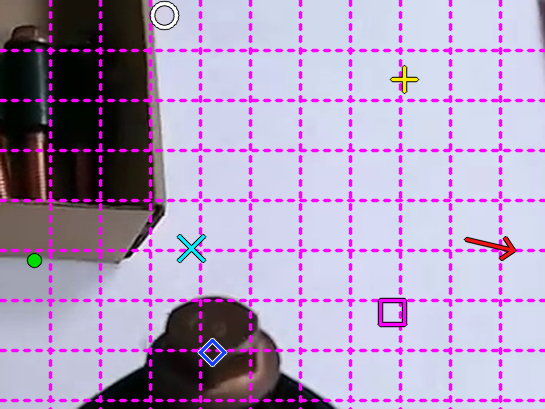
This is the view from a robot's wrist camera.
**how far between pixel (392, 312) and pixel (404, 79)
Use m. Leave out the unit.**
0.145

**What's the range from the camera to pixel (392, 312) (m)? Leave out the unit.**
0.330

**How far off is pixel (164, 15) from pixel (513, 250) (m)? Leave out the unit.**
0.220

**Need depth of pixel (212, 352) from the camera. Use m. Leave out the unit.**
0.111

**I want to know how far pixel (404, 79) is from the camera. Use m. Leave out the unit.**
0.407

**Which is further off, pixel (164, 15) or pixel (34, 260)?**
pixel (164, 15)

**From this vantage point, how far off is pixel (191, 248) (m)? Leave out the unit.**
0.301

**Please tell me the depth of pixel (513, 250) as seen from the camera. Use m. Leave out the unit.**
0.383

